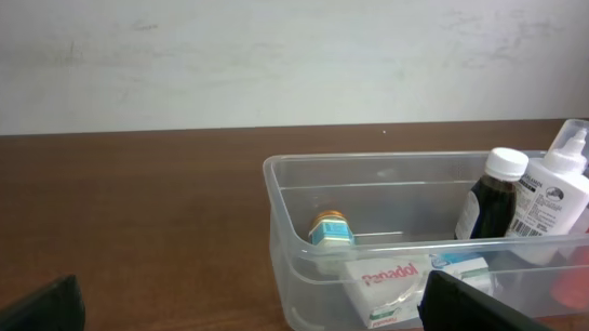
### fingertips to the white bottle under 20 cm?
no

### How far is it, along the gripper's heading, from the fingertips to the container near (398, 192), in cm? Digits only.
23.5

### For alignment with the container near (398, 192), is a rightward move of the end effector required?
yes

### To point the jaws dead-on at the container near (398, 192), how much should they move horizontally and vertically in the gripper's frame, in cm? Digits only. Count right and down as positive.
(14.3, 10.5)

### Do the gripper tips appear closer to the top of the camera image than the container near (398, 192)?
no

